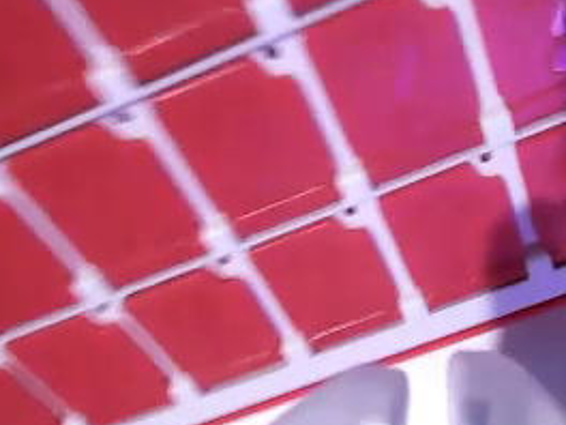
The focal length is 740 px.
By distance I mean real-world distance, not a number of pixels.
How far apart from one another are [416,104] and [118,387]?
0.333ft

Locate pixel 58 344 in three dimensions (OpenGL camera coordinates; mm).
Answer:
(-52, -31, -177)

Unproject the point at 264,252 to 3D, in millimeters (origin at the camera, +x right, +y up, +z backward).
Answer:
(-4, -9, -164)

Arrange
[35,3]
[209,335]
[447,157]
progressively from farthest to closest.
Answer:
[209,335] → [447,157] → [35,3]

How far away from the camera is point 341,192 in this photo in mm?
156

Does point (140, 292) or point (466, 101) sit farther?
point (140, 292)

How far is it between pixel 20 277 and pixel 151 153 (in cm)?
4.3

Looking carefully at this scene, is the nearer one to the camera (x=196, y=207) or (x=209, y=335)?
(x=196, y=207)

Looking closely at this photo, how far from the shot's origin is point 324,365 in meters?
0.186

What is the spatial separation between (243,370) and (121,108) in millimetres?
74

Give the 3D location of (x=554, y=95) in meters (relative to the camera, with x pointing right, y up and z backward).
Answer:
(0.053, 0.023, -0.145)

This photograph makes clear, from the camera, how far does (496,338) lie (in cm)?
18.5

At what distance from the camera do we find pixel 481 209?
6.30 inches

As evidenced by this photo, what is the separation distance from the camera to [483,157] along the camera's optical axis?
0.500ft

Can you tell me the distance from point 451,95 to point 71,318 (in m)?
0.097

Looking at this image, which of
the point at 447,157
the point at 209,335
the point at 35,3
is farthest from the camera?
the point at 209,335

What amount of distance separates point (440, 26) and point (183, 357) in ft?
0.320

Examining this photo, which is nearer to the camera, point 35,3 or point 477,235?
point 35,3

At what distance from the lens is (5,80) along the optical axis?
0.457 ft

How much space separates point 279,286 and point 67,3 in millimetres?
72

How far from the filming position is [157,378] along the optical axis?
18.5 centimetres

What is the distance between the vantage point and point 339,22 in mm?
135

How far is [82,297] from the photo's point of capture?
0.169 m
